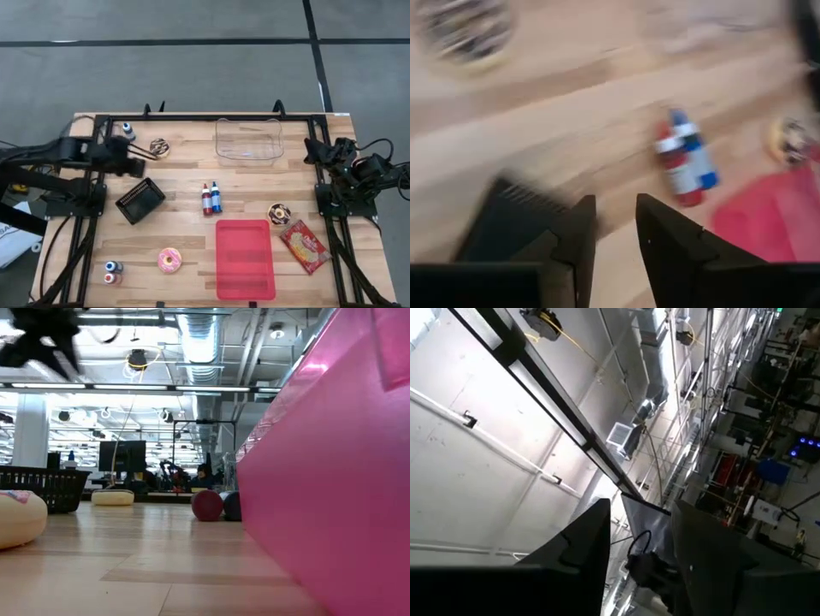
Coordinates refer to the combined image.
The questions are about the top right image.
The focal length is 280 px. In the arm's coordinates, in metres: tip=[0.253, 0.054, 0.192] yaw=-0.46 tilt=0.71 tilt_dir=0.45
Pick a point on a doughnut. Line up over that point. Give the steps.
Doughnut: pixel (465, 31)
Spot straight below the gripper: (522, 208)
Error right in the picture ≈ -0.061 m
Error up in the picture ≈ 0.182 m
Picture right, in the arm's axes = (cos(yaw), sin(yaw)) = (cos(-0.46), sin(-0.46)) = (0.896, -0.444)
Picture up, in the arm's axes = (-sin(yaw), cos(yaw)) = (0.444, 0.896)
Move = error right × picture right + error up × picture up = -0.061 × (0.896, -0.444) + 0.182 × (0.444, 0.896) = (0.026, 0.190) m
Goal = tip + move = (0.253, 0.054) + (0.026, 0.190) = (0.279, 0.244) m
Length of the move = √(0.026² + 0.190²) = 0.192 m
Lined up before the move (within 0.02 m)? 0.192 ≥ 0.02, so no
